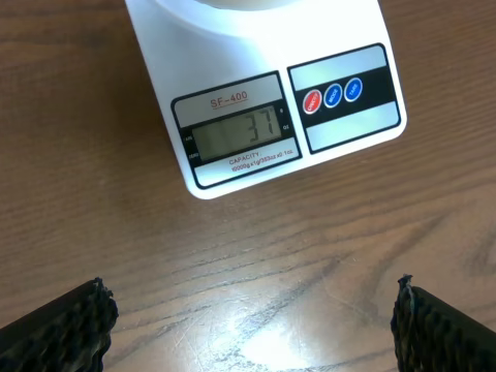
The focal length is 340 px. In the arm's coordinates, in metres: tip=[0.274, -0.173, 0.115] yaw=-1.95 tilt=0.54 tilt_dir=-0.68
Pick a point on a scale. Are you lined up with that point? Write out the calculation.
Scale: pixel (276, 78)
Where the gripper would land: (221, 250)
Gap right in the image ≈ 0.030 m
Gap up in the image ≈ 0.106 m
Image right, in the arm's axes = (cos(yaw), sin(yaw)) = (cos(-1.95), sin(-1.95)) = (-0.370, -0.929)
Image up, in the arm's axes = (-sin(yaw), cos(yaw)) = (0.929, -0.370)
Move = gap right × image right + gap up × image up = 0.030 × (-0.370, -0.929) + 0.106 × (0.929, -0.370) = (0.087, -0.067) m
New position = tip + move = (0.274, -0.173) + (0.087, -0.067) = (0.361, -0.240) m
Length of the move = √(0.087² + (-0.067)²) = 0.110 m
Lined up (within 0.02 m)? 0.110 ≥ 0.02, so no
